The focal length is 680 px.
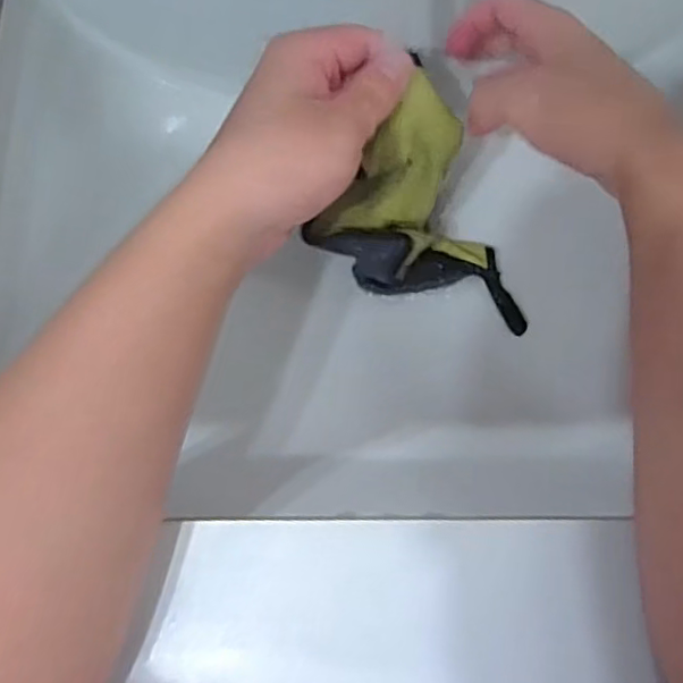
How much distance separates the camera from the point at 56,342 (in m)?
0.28

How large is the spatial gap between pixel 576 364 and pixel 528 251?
0.291ft

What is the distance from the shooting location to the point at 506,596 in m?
0.31

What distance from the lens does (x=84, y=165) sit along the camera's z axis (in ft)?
1.41

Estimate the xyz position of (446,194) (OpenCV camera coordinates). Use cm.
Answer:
(7.8, -10.9, 48.7)

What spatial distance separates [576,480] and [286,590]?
14.8 cm

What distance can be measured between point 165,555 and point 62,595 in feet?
0.18

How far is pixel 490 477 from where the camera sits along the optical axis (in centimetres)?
36.3

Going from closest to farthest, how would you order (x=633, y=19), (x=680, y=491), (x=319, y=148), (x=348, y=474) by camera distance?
(x=680, y=491) < (x=319, y=148) < (x=348, y=474) < (x=633, y=19)

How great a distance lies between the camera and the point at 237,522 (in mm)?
319

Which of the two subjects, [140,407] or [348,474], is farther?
[348,474]

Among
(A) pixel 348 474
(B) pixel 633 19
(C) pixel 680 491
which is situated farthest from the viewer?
(B) pixel 633 19

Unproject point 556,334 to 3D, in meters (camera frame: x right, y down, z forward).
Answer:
(0.138, -0.006, 0.427)

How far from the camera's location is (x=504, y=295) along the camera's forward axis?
0.45 metres

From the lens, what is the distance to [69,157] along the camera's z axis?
42.2cm

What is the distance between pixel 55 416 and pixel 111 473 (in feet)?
0.10

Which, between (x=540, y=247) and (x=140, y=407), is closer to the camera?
(x=140, y=407)

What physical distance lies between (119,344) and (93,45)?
0.25m

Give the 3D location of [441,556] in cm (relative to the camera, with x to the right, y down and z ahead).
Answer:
(4.6, 9.5, 31.5)

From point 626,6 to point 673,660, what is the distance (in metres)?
0.39

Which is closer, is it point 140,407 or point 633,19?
point 140,407

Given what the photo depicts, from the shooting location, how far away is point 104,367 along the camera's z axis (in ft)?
0.90

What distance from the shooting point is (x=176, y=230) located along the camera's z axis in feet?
0.94
